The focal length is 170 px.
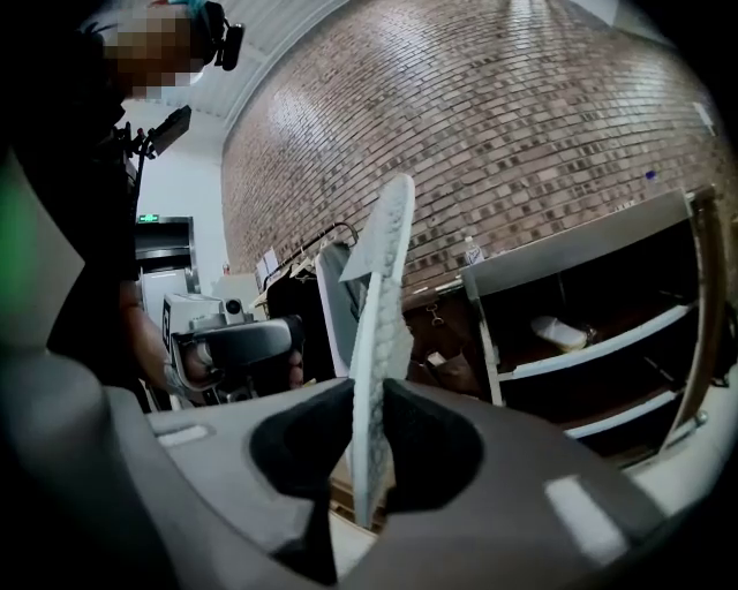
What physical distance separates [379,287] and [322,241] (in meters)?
1.237

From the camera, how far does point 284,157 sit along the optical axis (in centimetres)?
135.3

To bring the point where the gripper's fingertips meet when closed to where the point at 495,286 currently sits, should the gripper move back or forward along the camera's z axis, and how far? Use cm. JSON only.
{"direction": "forward", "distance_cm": 24.6}

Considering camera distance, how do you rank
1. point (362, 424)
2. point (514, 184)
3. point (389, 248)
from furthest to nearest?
1. point (514, 184)
2. point (389, 248)
3. point (362, 424)

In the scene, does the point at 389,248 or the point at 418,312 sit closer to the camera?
the point at 389,248

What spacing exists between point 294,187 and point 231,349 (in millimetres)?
1657

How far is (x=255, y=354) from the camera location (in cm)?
10.7

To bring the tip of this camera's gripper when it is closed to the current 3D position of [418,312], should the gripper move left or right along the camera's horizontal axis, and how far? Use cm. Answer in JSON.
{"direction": "right", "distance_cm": 14.2}

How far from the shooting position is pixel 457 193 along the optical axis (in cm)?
74.2

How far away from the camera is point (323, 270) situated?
26.27 inches

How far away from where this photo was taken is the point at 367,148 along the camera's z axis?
3.052 feet

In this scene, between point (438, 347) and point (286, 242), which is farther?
point (286, 242)

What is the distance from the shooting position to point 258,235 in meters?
1.726

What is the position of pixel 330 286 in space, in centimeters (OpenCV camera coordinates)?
(-15.2, -2.9, 64.5)

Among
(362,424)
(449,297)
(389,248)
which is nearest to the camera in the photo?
(362,424)

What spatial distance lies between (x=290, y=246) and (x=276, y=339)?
1.558 m

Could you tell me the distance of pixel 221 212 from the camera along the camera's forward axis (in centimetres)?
237.4

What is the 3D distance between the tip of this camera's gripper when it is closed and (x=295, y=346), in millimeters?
50

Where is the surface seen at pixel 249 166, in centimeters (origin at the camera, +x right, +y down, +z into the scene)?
(-161.7, -170.7, 173.8)

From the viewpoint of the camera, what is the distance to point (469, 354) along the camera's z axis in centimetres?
42.3

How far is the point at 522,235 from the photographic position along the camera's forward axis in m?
0.626

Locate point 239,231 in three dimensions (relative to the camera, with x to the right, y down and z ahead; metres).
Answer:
(-1.840, -0.884, 2.024)

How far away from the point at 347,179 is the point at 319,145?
490mm

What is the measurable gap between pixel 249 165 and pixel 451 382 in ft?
9.863

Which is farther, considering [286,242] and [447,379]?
[286,242]

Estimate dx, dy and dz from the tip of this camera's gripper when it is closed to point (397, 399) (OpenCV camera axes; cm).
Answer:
(2.1, 0.5, -2.0)

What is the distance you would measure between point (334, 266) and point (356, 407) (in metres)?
0.658
